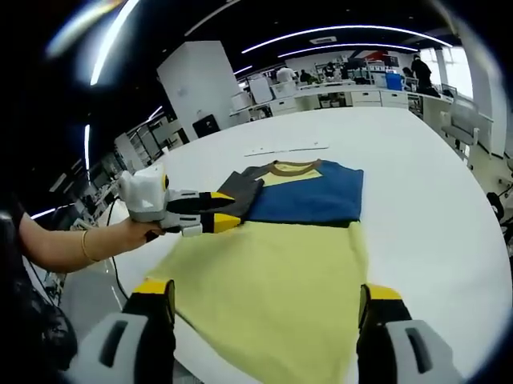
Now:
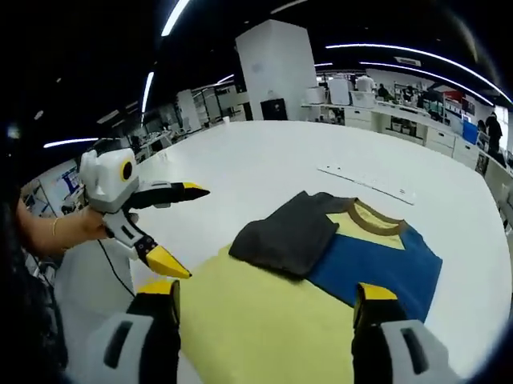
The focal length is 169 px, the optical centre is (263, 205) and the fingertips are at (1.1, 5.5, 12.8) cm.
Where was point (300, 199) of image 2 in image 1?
[233, 177]
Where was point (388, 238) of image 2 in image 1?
[306, 174]
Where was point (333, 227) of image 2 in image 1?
[259, 183]
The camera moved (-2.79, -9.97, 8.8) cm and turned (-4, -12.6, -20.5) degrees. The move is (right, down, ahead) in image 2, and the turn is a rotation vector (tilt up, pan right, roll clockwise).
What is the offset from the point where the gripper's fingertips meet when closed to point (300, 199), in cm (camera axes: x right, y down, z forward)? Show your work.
In image 1: (233, 177)
Lens distortion: small
Without the rotation = (233, 177) rotated by (4, 12.6, 20.5) degrees = (283, 163)
Parallax in y = 163 - 199 = -36 px
Pixels from centre = 163 - 205 = -42 px
Depth = (focal length * move down - pixels from centre * move ahead) / parallax = (169 * (-9.97) - (-42) * 8.8) / (-36) = (-1684.93 - (-369.6)) / (-36) = -1315.33 / (-36) = 36.5 cm
Right of the camera: about 8.1 cm
Down from the camera: about -1.4 cm
From the fingertips = (right, down, depth) - fingertips = (8.1, -1.4, 36.5) - (1.1, 5.5, 12.8) = (7.0, -6.9, 23.7) cm
Is that point where the fingertips would close? no
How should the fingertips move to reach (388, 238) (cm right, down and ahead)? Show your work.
In image 1: (306, 174)
Lens distortion: too large to triangulate
Depth by eye: about 23.8 cm
Right of the camera: about 22.1 cm
Down from the camera: about 5.9 cm
From the fingertips = (right, down, depth) - fingertips = (22.1, 5.9, 23.8) - (1.1, 5.5, 12.8) = (21.0, 0.4, 11.0) cm
Is that point where the fingertips would close? no
